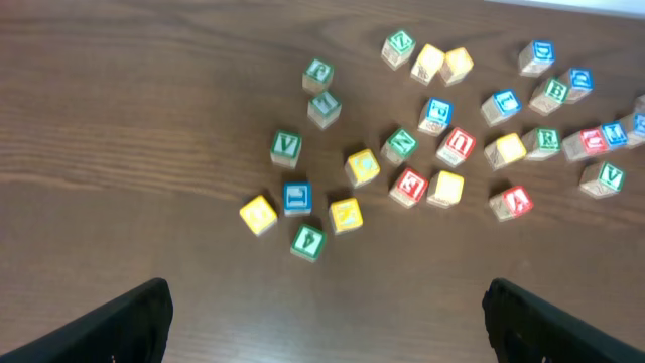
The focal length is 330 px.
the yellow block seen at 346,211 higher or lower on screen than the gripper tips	higher
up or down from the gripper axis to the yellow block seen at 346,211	down
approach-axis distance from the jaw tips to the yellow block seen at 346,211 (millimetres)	242
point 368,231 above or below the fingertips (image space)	above
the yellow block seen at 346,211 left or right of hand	right
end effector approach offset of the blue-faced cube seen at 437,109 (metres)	0.34
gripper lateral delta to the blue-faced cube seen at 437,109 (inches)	right: 6
